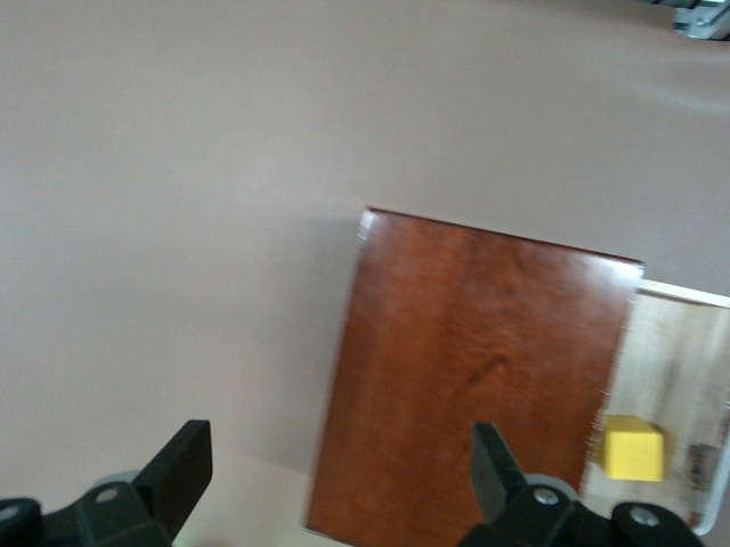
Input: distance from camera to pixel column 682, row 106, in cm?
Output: around 56.7 cm
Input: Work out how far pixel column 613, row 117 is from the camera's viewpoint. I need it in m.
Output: around 0.583 m
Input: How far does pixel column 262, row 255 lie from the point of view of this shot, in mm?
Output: around 680 mm
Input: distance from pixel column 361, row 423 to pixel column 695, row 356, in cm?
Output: around 35.0 cm
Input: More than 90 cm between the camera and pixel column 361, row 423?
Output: no
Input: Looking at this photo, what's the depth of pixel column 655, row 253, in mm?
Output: around 582 mm
